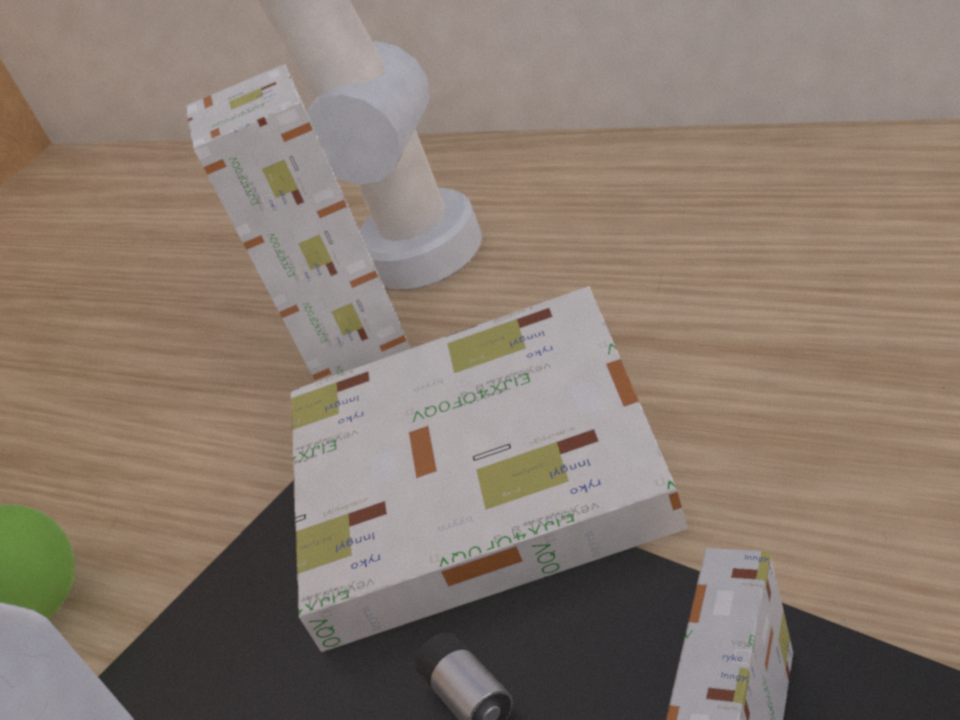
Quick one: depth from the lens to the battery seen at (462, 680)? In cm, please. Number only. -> 55.4
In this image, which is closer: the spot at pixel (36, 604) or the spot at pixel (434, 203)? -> spot at pixel (36, 604)
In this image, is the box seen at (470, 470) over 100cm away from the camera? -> No.
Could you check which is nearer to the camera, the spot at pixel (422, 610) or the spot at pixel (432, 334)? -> spot at pixel (422, 610)
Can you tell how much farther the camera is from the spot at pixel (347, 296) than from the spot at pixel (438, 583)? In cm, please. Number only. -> 15.8
